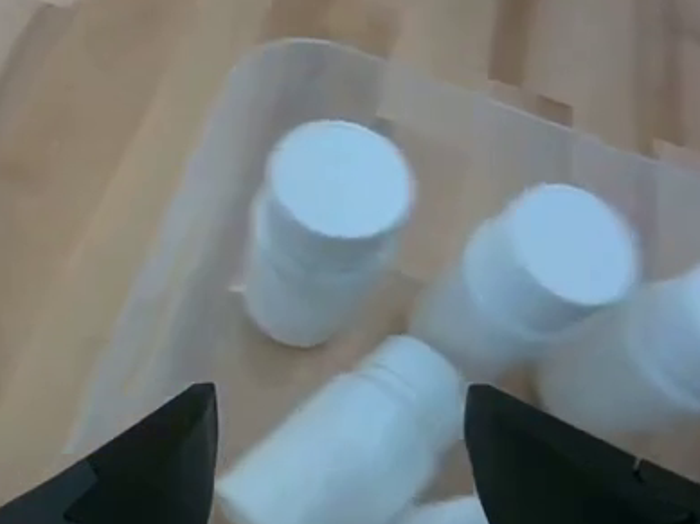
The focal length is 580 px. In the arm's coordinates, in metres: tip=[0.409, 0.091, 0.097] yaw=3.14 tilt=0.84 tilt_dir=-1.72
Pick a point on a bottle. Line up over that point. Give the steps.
Bottle: pixel (330, 474)
Going straight down, the gripper lands at: (302, 462)
Error right in the picture ≈ 0.007 m
Error up in the picture ≈ -0.003 m
Picture right, in the arm's axes = (cos(yaw), sin(yaw)) = (cos(3.14), sin(3.14)) = (-1.000, 0.002)
Picture up, in the arm's axes = (-sin(yaw), cos(yaw)) = (-0.002, -1.000)
Move = error right × picture right + error up × picture up = 0.007 × (-1.000, 0.002) + (-0.003) × (-0.002, -1.000) = (-0.007, 0.003) m
New position = tip + move = (0.409, 0.091) + (-0.007, 0.003) = (0.402, 0.094) m
Distance to move = √((-0.007)² + 0.003²) = 0.008 m
Lined up before moving (within 0.02 m)? 0.008 < 0.02, so yes
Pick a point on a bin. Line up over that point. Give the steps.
Bin: pixel (177, 287)
Going straight down, the gripper lands at: (302, 462)
Error right in the picture ≈ -0.038 m
Error up in the picture ≈ 0.069 m
Picture right, in the arm's axes = (cos(yaw), sin(yaw)) = (cos(3.14), sin(3.14)) = (-1.000, 0.002)
Picture up, in the arm's axes = (-sin(yaw), cos(yaw)) = (-0.002, -1.000)
Move = error right × picture right + error up × picture up = -0.038 × (-1.000, 0.002) + 0.069 × (-0.002, -1.000) = (0.038, -0.069) m
New position = tip + move = (0.409, 0.091) + (0.038, -0.069) = (0.447, 0.022) m
Distance to move = √(0.038² + (-0.069)²) = 0.079 m
Lined up before moving (within 0.02 m)? 0.079 ≥ 0.02, so no
